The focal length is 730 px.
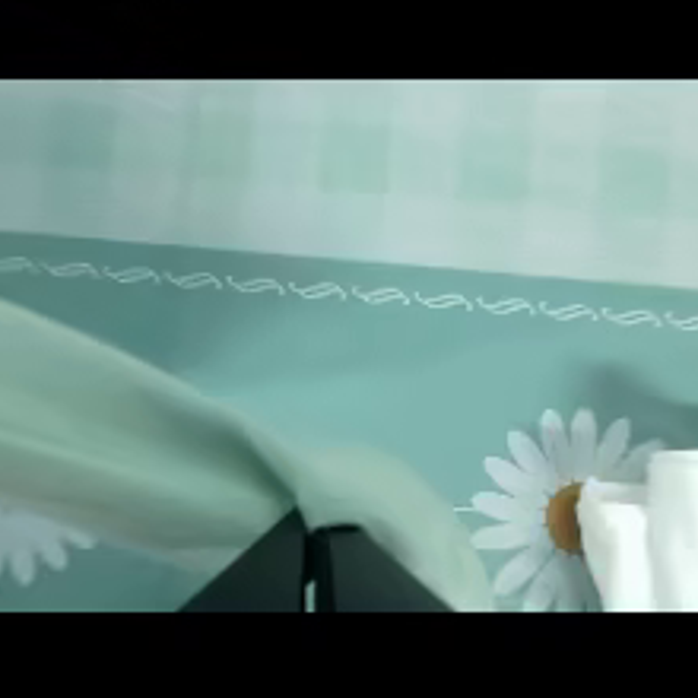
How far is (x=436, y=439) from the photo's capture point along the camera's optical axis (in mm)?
415

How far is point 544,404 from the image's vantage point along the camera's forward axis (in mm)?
419

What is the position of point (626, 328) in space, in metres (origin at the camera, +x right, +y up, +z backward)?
(0.158, 0.011, -0.427)

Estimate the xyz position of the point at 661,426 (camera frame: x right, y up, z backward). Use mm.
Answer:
(177, -44, -423)

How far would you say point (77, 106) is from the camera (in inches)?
16.85

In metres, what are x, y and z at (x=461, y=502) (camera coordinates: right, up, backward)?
(0.064, -0.088, -0.414)

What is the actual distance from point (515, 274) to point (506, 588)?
7.05 inches

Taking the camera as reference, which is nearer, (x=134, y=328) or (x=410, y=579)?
(x=410, y=579)

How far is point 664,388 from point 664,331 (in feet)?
0.107

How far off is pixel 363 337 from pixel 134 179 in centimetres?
16.3

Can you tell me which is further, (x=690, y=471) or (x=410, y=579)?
(x=690, y=471)

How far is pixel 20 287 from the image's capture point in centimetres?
41.3

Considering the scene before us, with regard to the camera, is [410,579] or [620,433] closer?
[410,579]

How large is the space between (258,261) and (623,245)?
20.9cm

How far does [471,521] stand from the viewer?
413 millimetres

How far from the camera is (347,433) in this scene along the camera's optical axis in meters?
0.415

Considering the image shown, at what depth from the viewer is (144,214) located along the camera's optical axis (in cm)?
42.2

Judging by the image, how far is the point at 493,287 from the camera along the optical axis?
426 mm

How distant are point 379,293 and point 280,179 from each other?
0.290ft

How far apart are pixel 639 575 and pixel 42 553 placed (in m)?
0.317

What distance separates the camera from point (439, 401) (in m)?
0.417
